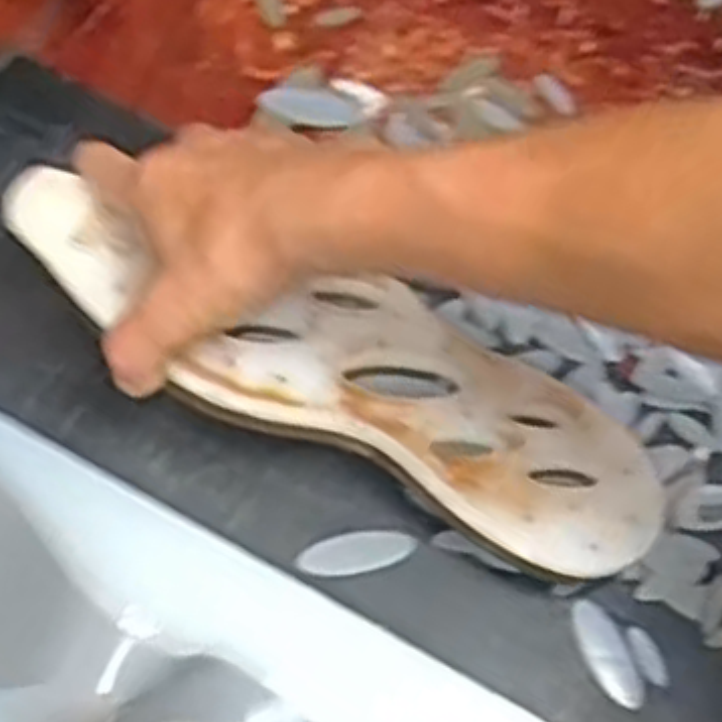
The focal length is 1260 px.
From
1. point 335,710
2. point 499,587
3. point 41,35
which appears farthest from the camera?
point 41,35

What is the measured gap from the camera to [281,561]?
58.0 cm

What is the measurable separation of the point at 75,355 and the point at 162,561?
0.403 ft

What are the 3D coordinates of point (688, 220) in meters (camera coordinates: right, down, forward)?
(0.097, -0.040, 0.381)

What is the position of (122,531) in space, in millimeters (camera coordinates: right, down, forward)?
(-108, 77, 561)

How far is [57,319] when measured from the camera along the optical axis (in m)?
0.632

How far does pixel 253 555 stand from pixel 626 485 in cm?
17.4

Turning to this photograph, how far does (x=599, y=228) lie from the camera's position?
15.98 inches

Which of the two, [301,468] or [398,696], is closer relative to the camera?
[398,696]

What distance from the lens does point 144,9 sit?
2.386 ft

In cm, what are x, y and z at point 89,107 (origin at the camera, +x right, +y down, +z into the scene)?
(-14.5, -13.3, 69.4)

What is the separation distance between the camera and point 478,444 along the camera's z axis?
576 mm

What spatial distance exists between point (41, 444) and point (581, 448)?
0.823 feet

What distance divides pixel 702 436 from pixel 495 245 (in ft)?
0.766

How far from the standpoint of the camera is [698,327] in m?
0.396

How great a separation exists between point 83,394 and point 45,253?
0.233 ft

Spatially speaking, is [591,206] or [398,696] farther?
[398,696]

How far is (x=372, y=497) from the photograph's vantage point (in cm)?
60.8

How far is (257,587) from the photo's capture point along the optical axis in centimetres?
55.3

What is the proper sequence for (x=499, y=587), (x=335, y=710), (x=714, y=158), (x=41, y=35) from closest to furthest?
1. (x=714, y=158)
2. (x=335, y=710)
3. (x=499, y=587)
4. (x=41, y=35)

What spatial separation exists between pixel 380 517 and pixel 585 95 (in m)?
0.265

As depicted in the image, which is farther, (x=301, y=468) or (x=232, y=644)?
(x=301, y=468)

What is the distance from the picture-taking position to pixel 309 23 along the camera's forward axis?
28.77 inches
